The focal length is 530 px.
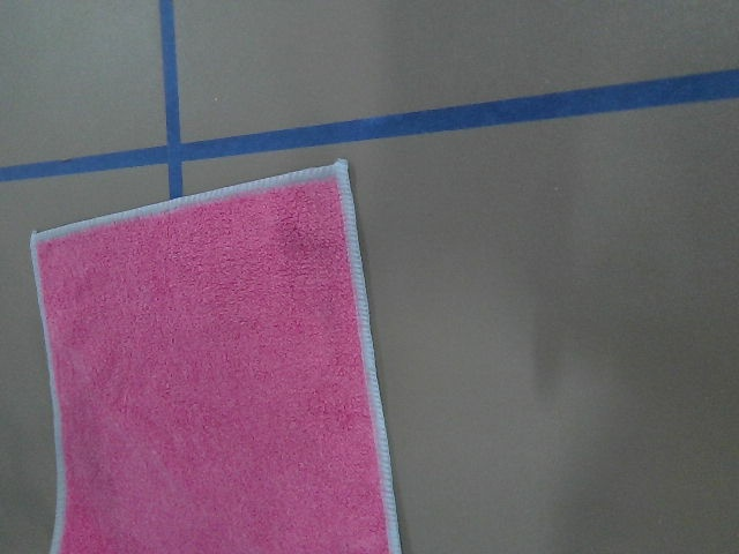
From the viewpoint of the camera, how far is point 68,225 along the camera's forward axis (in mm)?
343

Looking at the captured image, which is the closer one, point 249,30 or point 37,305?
point 249,30

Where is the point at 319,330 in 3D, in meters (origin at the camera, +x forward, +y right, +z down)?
(0.268, -0.025, 0.028)

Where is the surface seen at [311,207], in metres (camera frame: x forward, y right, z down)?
(0.265, -0.029, -0.034)

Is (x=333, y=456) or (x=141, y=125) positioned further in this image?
(x=141, y=125)

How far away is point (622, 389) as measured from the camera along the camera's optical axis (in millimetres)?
212

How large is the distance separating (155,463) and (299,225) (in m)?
0.174

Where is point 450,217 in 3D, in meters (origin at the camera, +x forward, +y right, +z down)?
(0.238, 0.036, -0.026)

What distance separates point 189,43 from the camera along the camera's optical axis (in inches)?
11.60

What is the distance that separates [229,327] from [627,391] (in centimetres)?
19.8

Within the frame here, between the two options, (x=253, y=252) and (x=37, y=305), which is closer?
(x=253, y=252)

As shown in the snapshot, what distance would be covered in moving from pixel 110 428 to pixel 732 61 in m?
0.371

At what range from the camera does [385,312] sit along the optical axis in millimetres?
255

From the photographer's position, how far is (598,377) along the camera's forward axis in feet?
0.708

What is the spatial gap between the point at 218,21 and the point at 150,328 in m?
0.178

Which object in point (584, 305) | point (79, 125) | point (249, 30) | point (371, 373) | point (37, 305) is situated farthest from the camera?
point (37, 305)

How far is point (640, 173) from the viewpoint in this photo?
205mm

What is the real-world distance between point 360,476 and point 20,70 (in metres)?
0.345

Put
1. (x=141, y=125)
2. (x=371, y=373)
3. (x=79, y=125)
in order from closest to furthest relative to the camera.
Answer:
(x=371, y=373)
(x=141, y=125)
(x=79, y=125)

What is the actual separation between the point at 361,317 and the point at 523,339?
0.076 meters

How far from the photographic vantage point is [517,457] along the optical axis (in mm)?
232

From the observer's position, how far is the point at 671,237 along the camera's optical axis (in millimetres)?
202

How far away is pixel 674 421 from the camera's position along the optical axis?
0.674 ft
